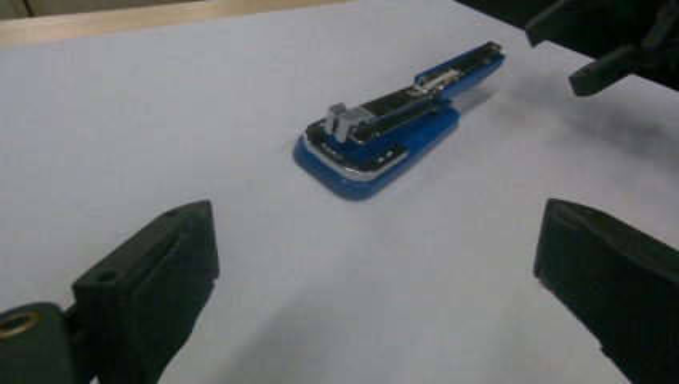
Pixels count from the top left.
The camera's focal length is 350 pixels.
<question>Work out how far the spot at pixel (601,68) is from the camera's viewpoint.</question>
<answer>24.3 centimeters</answer>
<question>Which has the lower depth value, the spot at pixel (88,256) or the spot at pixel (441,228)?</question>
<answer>the spot at pixel (88,256)</answer>
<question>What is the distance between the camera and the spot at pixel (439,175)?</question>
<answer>22.7 centimeters</answer>
